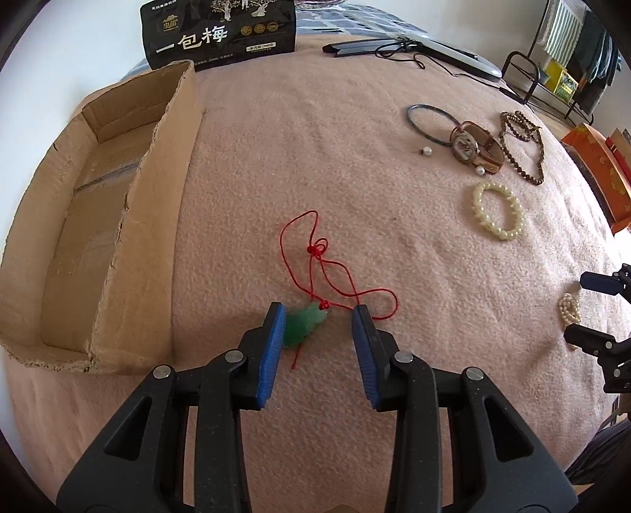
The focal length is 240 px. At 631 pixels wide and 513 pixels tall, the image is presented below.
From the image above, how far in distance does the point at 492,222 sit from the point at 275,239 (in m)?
0.162

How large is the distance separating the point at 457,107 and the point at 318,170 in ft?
0.756

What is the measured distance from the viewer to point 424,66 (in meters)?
0.299

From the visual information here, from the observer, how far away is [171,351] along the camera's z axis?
111 millimetres

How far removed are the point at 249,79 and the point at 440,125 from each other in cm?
23.3

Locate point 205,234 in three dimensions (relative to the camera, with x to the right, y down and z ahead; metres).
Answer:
(-0.071, -0.009, 0.145)

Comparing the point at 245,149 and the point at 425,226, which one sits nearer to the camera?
the point at 425,226

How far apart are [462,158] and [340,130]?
0.118 m

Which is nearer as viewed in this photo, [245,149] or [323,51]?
[245,149]

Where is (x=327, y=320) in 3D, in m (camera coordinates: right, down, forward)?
(0.006, 0.038, 0.126)

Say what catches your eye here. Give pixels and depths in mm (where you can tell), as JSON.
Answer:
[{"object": "green jade pendant", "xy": [302, 324], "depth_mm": 122}, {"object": "open cardboard box", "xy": [94, 220]}, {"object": "clothes rack", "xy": [519, 55]}, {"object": "red cord", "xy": [325, 264]}, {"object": "black printed box", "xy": [221, 29]}]

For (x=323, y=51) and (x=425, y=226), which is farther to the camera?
(x=323, y=51)

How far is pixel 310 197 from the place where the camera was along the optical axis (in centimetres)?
15.9

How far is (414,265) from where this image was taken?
0.140 meters

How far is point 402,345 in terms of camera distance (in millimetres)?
119

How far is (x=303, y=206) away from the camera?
0.510 feet

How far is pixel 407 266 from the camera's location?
139 mm

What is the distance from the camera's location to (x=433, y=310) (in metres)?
0.127
